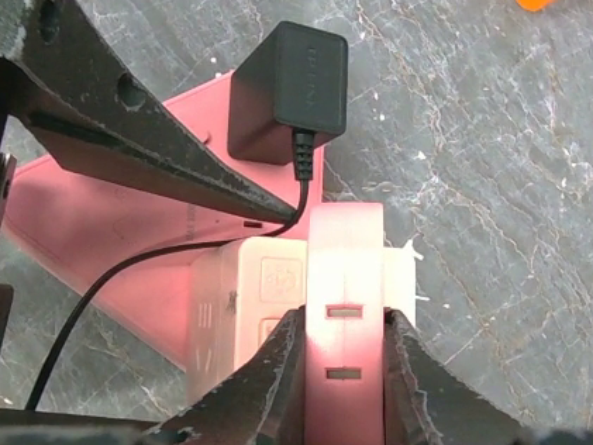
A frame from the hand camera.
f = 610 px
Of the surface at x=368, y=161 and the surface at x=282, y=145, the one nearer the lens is the surface at x=282, y=145.
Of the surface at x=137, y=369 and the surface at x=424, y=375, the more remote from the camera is the surface at x=137, y=369.
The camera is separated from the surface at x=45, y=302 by 25.2cm.
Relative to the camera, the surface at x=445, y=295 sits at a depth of 28.2cm.
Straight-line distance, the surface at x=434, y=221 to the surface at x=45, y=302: 17.3cm.
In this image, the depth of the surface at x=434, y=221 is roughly 28.6cm.
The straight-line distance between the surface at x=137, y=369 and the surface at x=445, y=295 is 14.1cm.
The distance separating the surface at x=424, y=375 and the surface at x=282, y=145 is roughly 12.4cm.
